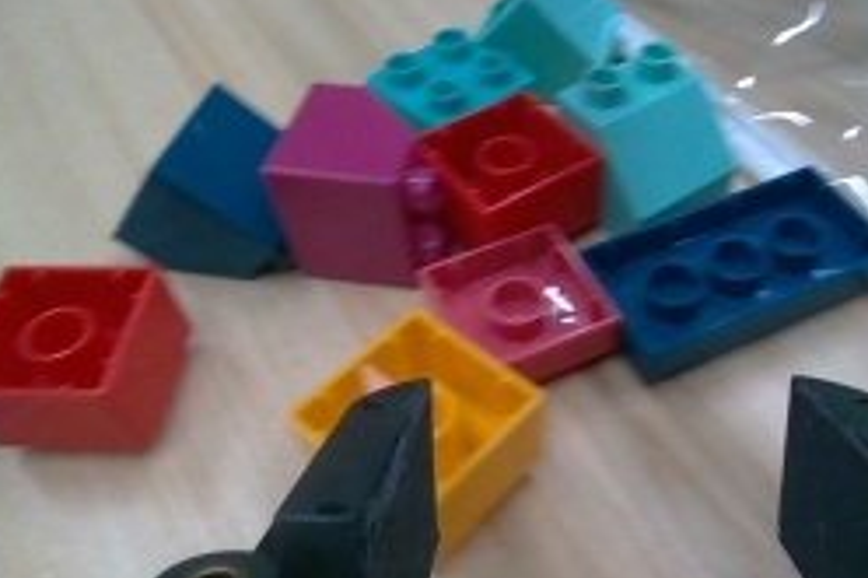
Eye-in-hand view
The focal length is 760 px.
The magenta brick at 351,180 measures 3 cm across.
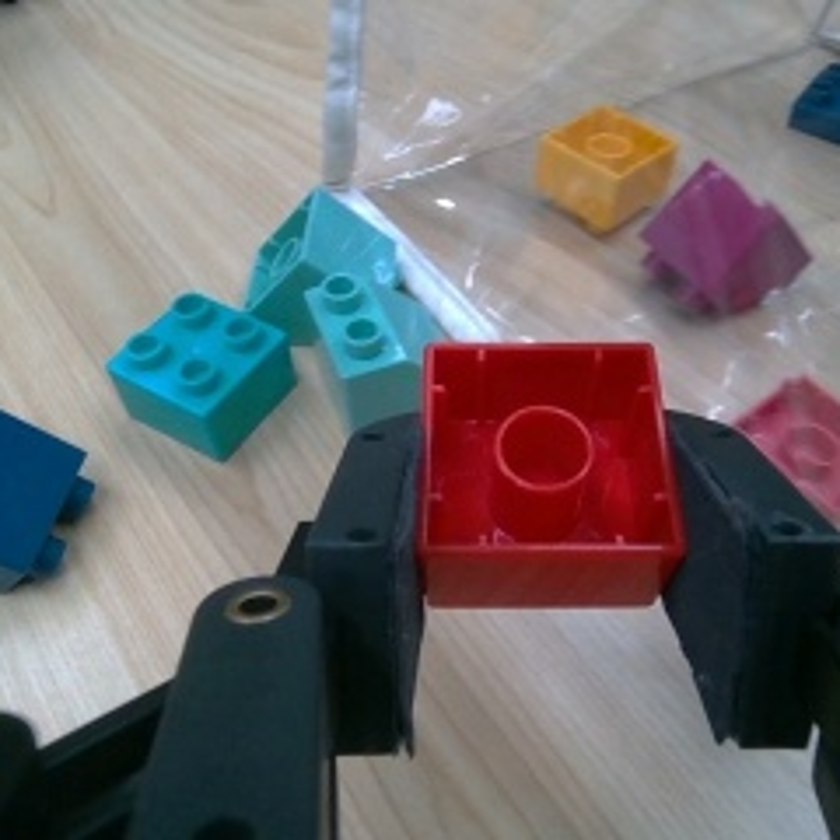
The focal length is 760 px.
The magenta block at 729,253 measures 4 cm across.
